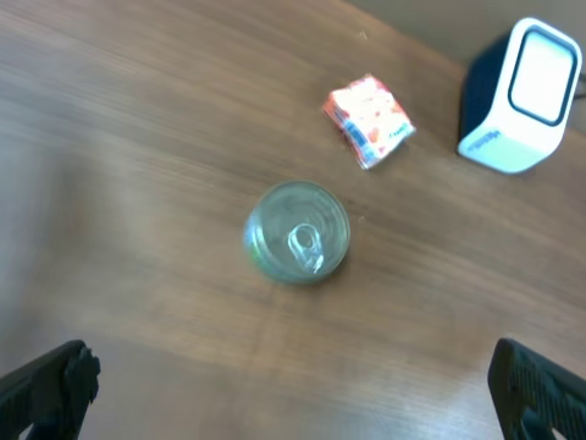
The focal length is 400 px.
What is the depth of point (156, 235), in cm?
28.8
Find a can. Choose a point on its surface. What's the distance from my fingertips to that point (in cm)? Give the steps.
Where the fingertips would meet: at (288, 361), depth ≈ 9.5 cm
Can: at (298, 231), depth ≈ 29.4 cm
Ahead = object depth − fingertip depth = 29.4 − 9.5 = 19.9 cm
Right of the fingertips ≈ 0.5 cm
Down from the fingertips ≈ -2.6 cm
Distance = √(ahead² + right² + down²) = √(19.9² + 0.5² + (-2.6)²) = 20.1 cm
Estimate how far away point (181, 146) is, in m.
0.313
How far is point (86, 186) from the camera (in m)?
0.280
